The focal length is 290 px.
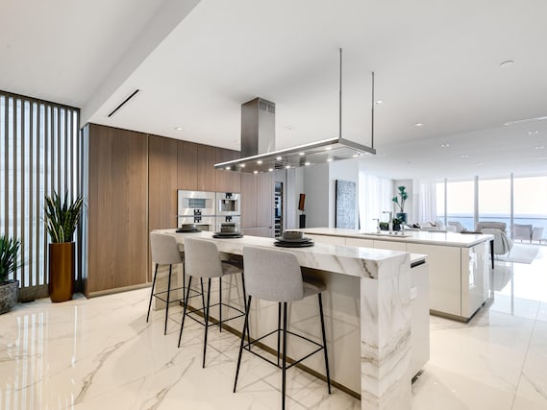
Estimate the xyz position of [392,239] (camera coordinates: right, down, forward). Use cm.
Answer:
(140, 41, 333)

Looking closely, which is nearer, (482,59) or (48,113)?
(482,59)

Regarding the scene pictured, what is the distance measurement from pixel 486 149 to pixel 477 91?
430cm

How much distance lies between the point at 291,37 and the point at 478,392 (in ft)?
8.89

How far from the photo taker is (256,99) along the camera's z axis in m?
3.10

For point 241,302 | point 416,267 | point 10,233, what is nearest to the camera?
point 416,267

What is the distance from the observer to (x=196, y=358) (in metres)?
2.31

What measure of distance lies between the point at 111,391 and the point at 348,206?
655cm

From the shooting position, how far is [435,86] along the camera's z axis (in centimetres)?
276

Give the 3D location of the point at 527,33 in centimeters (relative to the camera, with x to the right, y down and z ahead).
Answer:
(171, -116, 190)

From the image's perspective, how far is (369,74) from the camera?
254 cm

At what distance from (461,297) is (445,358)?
922 mm

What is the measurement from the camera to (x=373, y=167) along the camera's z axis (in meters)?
9.18

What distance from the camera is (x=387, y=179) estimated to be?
1298 centimetres

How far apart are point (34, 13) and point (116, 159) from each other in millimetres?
2140

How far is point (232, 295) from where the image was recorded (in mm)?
2797

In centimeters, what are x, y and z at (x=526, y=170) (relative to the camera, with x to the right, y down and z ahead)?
(859, -117, 961)

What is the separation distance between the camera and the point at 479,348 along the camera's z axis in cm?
244

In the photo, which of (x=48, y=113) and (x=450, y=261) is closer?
(x=450, y=261)

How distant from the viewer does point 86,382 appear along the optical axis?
201 cm

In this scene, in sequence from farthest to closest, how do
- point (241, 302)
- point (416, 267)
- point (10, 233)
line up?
1. point (10, 233)
2. point (241, 302)
3. point (416, 267)

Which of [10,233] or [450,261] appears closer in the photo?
[450,261]

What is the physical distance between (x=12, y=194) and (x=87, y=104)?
150cm
